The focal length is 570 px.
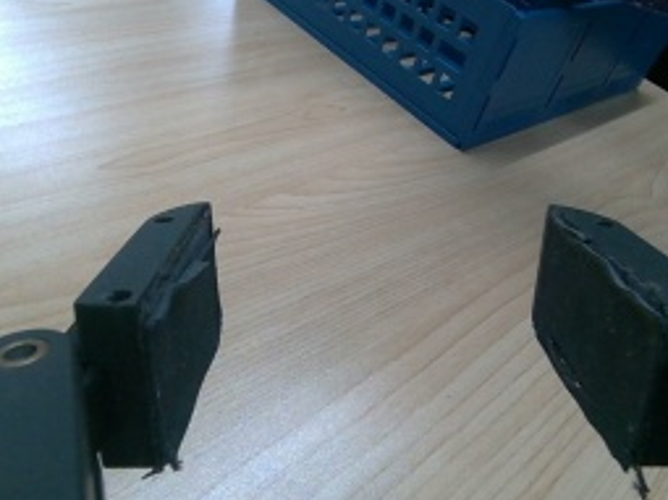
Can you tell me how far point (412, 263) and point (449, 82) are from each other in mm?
143

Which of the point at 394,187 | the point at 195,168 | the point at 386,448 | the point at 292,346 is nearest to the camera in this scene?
the point at 386,448

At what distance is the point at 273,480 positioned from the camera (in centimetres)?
18.7

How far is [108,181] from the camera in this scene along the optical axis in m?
0.27

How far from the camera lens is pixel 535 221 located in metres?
0.32

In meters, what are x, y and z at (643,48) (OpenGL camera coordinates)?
(0.239, 0.156, -0.434)

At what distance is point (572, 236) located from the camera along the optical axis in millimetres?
93

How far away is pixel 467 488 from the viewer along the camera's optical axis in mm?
198

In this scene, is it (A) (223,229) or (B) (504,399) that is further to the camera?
(A) (223,229)

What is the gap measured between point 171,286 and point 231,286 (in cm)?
16.0

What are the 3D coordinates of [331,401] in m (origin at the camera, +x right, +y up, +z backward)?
(-0.001, -0.057, -0.212)

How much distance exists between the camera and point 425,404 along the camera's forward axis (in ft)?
0.72

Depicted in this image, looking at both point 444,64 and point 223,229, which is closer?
point 223,229

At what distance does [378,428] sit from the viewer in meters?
0.21

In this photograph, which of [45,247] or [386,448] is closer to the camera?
[386,448]

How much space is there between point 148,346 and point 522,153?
0.34 m

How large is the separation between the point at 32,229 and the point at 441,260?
0.18 meters

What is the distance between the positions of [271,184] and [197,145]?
4.6 cm

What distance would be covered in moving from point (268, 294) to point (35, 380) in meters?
0.17

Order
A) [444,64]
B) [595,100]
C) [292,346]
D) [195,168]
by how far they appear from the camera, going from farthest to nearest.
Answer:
[595,100] > [444,64] > [195,168] > [292,346]

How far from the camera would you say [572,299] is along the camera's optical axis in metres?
0.09

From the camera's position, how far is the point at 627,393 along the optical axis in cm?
7.9

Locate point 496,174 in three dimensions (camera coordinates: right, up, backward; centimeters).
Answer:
(9.9, 4.6, -34.6)
